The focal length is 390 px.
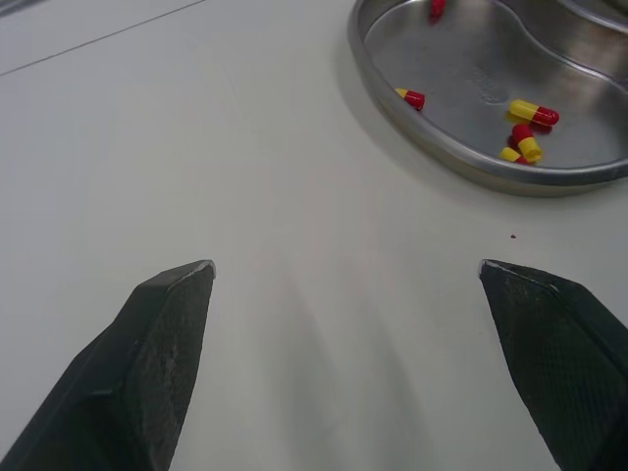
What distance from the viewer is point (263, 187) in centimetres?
19.0

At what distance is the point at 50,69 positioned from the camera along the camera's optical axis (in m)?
0.275

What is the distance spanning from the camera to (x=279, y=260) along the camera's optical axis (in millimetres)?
171

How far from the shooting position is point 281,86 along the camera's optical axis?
0.731 ft

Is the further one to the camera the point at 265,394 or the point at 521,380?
the point at 265,394

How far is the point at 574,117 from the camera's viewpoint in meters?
0.185

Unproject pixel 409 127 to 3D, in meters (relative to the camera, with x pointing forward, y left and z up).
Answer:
(0.181, -0.043, 0.050)

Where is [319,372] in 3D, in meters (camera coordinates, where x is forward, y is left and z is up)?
(0.147, -0.001, -0.052)

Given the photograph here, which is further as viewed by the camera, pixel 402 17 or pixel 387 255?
pixel 402 17

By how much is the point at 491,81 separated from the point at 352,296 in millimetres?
141

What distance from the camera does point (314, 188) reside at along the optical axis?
0.610 ft

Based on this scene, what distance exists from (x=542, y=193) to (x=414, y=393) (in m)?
0.101

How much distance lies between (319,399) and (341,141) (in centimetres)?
12.2

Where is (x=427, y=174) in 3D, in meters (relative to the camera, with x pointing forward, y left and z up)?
(0.183, -0.052, 0.029)

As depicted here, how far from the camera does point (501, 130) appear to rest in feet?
0.623

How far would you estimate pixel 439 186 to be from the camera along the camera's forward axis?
0.178 m

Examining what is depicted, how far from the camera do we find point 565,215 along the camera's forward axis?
0.164m

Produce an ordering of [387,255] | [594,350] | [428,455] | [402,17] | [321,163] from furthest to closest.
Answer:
1. [402,17]
2. [321,163]
3. [387,255]
4. [428,455]
5. [594,350]

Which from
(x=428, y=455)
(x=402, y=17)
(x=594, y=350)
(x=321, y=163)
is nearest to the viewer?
(x=594, y=350)

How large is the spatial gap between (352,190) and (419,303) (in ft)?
0.199

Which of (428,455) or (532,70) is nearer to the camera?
(428,455)

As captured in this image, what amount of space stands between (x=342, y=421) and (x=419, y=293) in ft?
0.186
